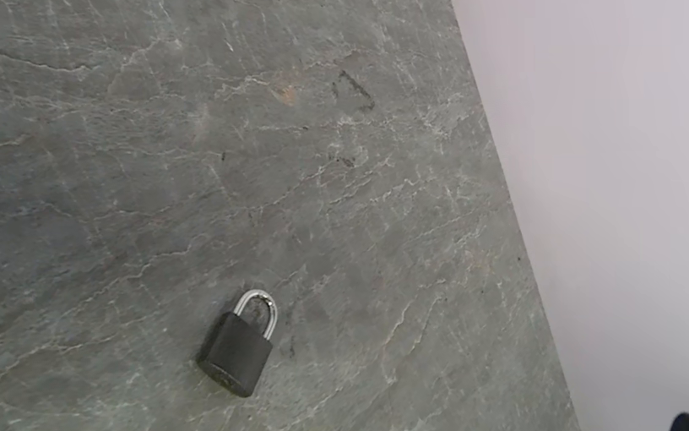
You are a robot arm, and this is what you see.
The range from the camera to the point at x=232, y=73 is 15 inches.
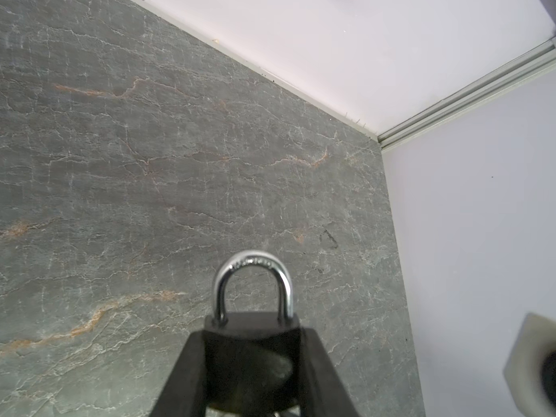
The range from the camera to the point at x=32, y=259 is 10 inches.
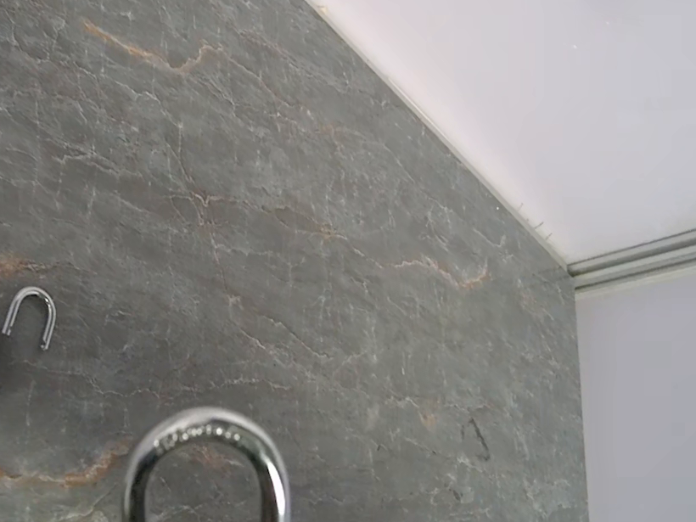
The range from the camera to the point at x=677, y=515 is 28 inches.
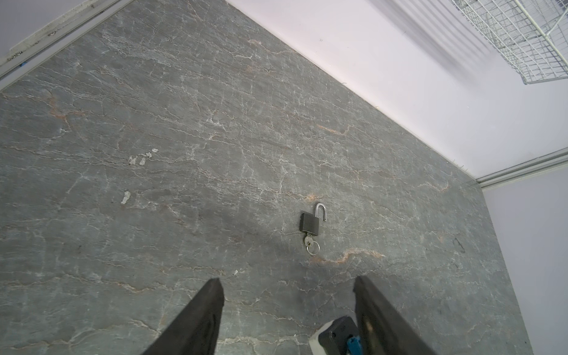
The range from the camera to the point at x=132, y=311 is 9 inches.
